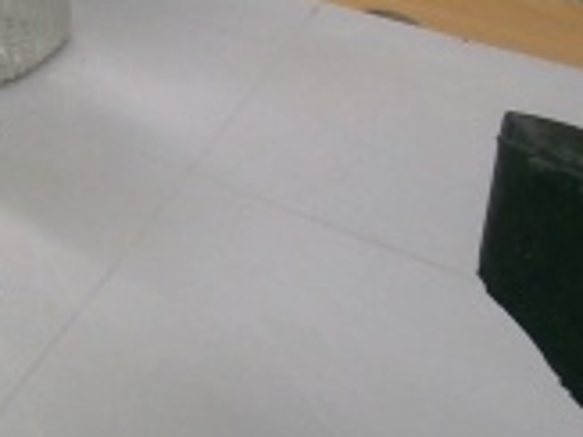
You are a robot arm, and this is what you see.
| point (498,367) distance to camera | 284 mm |
| line length point (216,109) to point (159,363) | 138 mm |
| point (87,363) camera range | 271 mm |
| camera-to-point (280,420) distance | 264 mm |
| depth reading for point (159,363) | 274 mm |
| nearest pick (point (44,395), point (62,223)) | Point (44,395) |
| point (498,367) to point (87,363) straight line | 141 mm |
| depth to point (216,109) | 366 mm |
